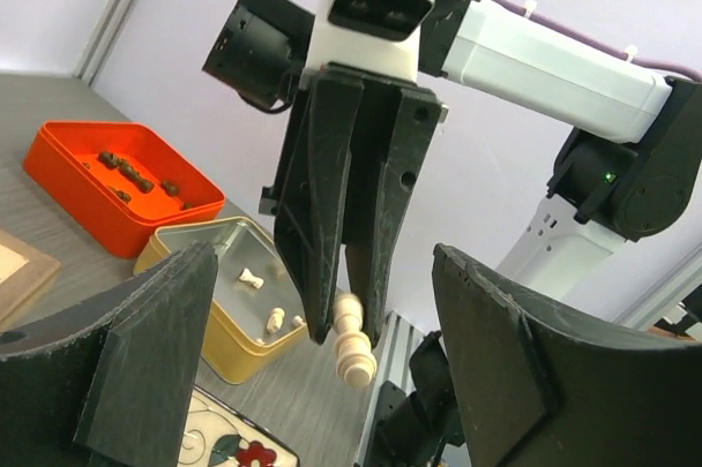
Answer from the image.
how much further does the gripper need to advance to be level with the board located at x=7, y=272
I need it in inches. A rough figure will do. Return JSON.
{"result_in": 4}
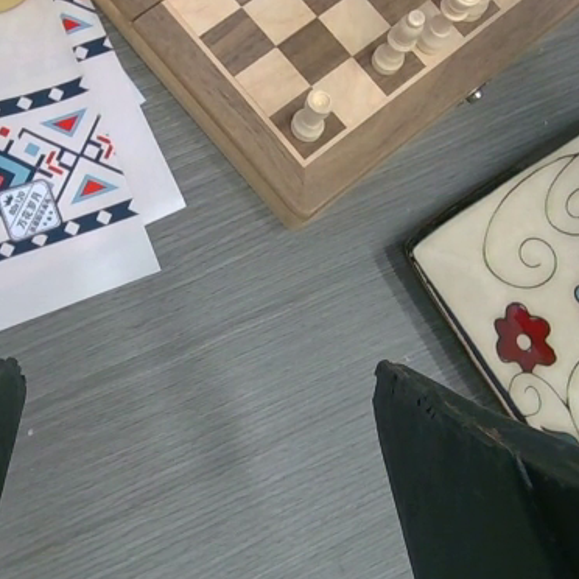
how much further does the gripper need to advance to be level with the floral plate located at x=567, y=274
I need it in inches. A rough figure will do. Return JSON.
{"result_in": 6}
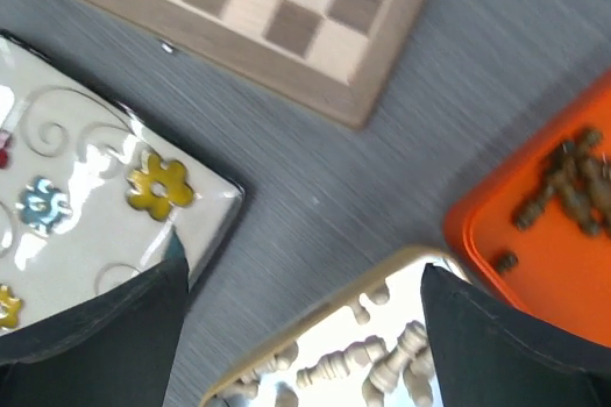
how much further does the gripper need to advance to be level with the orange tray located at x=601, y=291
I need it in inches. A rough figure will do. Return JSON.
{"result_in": 3}
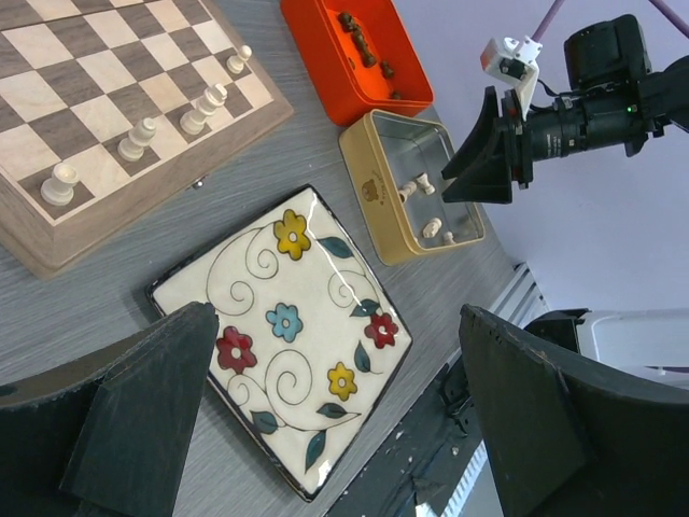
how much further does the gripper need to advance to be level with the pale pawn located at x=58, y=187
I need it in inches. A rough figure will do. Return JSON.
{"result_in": 5}
